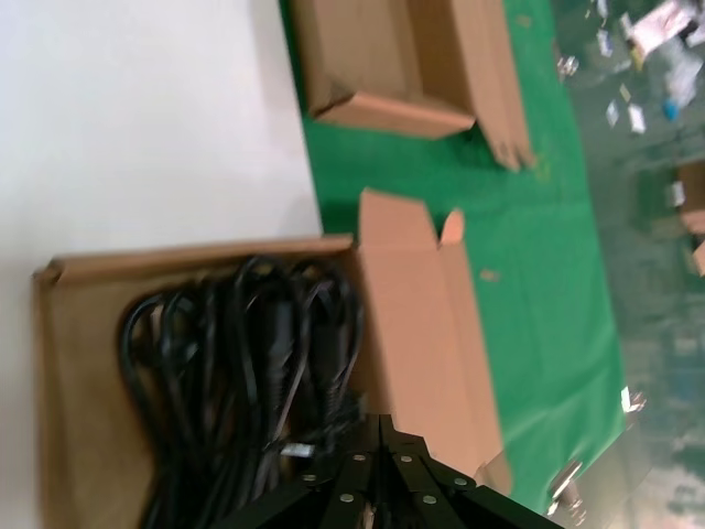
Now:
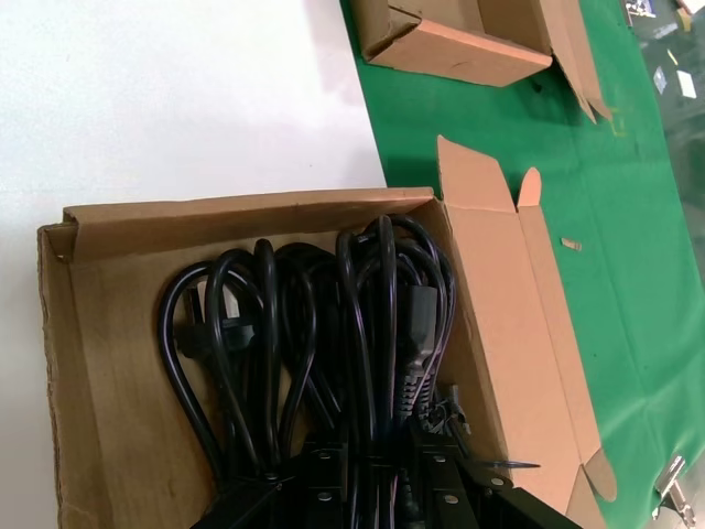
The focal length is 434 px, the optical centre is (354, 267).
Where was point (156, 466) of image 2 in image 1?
[112, 451]
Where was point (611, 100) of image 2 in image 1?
[539, 148]
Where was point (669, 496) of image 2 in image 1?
[562, 494]
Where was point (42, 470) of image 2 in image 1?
[20, 451]
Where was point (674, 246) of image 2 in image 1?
[588, 278]
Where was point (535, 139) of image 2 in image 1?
[463, 183]
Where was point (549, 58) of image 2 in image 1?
[471, 120]
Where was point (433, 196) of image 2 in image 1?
[351, 243]
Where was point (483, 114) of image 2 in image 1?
[415, 162]
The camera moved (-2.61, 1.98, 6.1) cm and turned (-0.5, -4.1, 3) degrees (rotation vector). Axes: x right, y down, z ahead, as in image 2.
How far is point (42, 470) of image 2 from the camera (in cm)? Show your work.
Same point in image 1: (20, 451)
Lens distortion: small
With the camera's turn undone = (20, 451) rotated by (0.5, 4.1, -3) degrees = (77, 453)
Parallax in x = 77 - 42 = 35 px
Pixels from centre = 77 - 354 = -277 px
Depth = (focal length · move right - pixels from centre · move ahead) / parallax = (434 · (-2.61) - (-277) · 6.1) / 35 = (-1132.74 - (-1689.7)) / 35 = 556.96 / 35 = 15.9 cm
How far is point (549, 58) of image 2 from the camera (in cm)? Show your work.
Same point in image 1: (471, 120)
Lens distortion: small
With the camera's turn undone = (471, 120) rotated by (0.5, 4.1, -3) degrees = (497, 106)
Parallax in x = 497 - 549 = -52 px
Pixels from centre = 497 - 354 = 143 px
Depth = (focal length · move right - pixels from centre · move ahead) / parallax = (434 · (-2.61) - 143 · 6.1) / (-52) = (-1132.74 - 872.3) / (-52) = -2005.04 / (-52) = 38.6 cm
